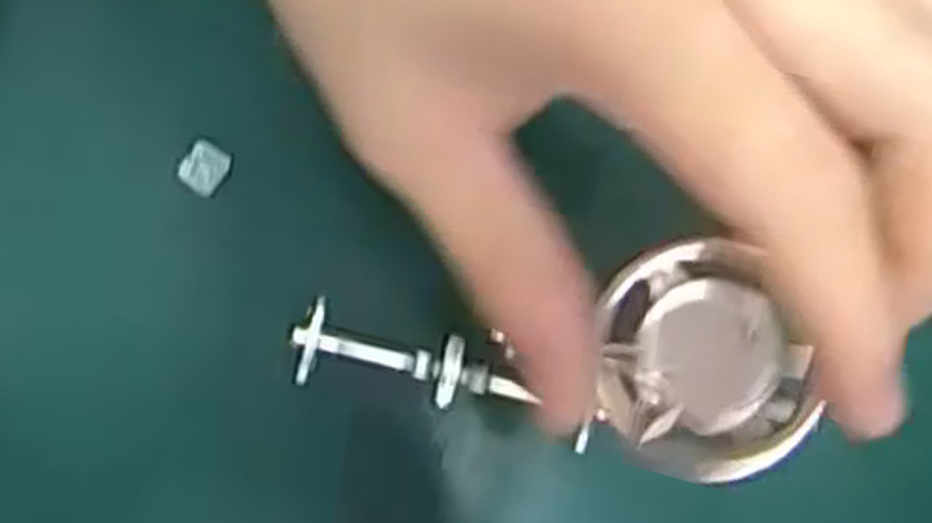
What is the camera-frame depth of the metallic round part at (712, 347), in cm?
21.1
